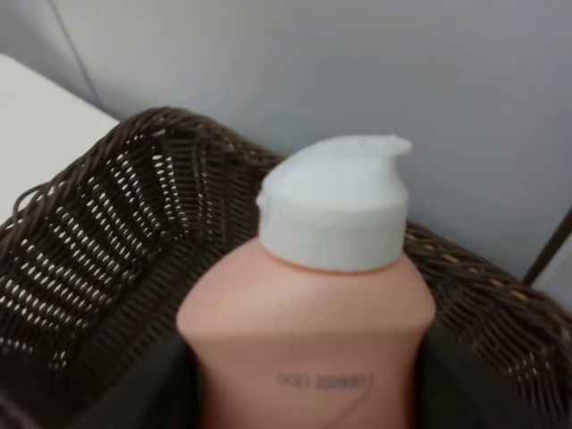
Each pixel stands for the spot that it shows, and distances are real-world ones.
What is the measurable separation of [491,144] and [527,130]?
0.081ft

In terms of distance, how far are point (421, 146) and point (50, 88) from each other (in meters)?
0.367

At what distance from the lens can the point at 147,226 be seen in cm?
40.2

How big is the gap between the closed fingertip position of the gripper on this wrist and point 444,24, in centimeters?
20.9

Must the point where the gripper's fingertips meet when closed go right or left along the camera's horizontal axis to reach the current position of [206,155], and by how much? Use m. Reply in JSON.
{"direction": "left", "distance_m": 0.058}

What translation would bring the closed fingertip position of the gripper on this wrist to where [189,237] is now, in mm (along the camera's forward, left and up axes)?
(297, 79, 16)

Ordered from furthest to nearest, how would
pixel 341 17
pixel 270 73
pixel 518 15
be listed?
pixel 270 73 > pixel 341 17 > pixel 518 15

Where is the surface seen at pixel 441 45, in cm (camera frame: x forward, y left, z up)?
(27.9, -8.0, 8.9)

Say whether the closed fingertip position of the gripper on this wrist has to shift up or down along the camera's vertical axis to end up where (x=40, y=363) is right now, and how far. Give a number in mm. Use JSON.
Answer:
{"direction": "down", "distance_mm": 67}

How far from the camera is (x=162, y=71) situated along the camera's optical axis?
451mm

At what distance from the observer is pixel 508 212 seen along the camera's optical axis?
34.1cm

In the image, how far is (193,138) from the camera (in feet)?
1.204

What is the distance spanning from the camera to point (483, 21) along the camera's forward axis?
256 mm

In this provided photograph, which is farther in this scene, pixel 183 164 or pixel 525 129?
pixel 183 164

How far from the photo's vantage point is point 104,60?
0.497 m

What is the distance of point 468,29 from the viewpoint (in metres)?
0.263

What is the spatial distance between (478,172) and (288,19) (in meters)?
0.149

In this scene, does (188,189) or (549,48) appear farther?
(188,189)

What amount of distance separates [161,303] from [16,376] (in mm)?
100

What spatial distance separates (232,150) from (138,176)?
0.077 m

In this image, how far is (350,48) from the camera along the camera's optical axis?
315 millimetres

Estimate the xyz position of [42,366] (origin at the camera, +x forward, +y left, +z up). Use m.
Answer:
(0.363, 0.162, -0.099)

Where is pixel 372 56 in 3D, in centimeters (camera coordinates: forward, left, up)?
(31.0, -5.0, 9.3)

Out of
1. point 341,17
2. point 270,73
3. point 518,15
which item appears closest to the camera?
point 518,15

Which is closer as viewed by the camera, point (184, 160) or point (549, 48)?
point (549, 48)

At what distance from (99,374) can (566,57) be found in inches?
9.32

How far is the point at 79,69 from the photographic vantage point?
0.537m
